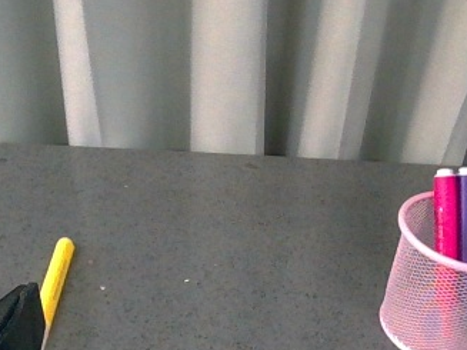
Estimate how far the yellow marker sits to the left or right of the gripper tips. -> 5.2 in left.
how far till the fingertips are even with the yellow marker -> Approximately 10.3 in.
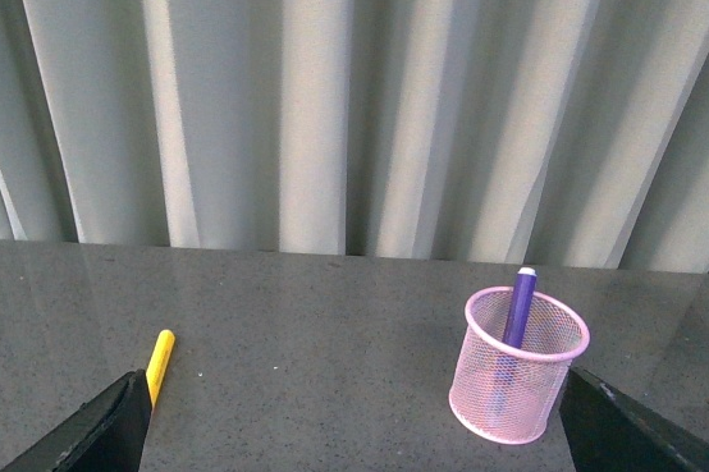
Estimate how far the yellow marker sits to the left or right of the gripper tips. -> 5.5 in left.
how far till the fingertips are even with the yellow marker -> Approximately 10.9 in.
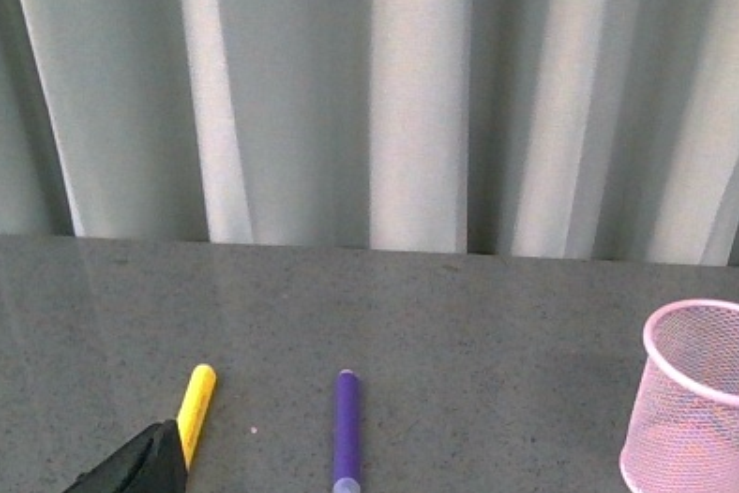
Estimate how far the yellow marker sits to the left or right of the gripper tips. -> 5.5 in left.
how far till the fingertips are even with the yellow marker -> Approximately 11.3 in.
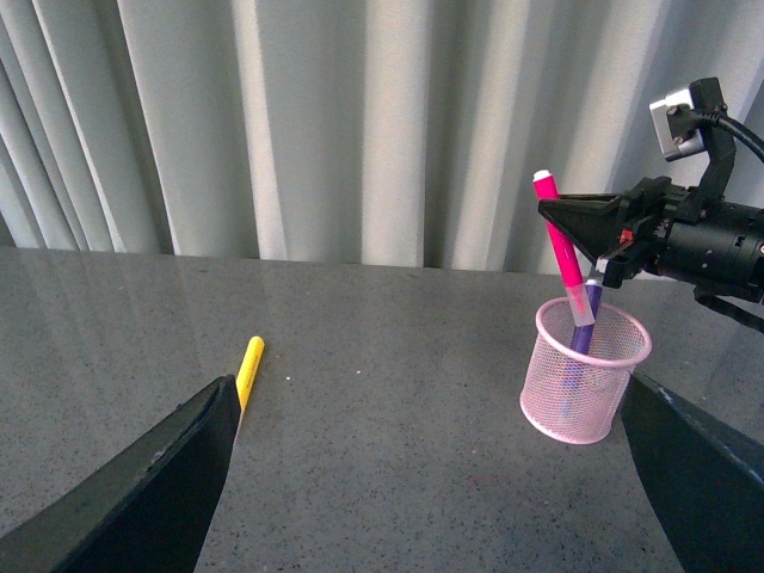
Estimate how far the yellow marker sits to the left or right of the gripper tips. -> 5.4 in left.
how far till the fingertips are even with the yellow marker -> Approximately 12.4 in.
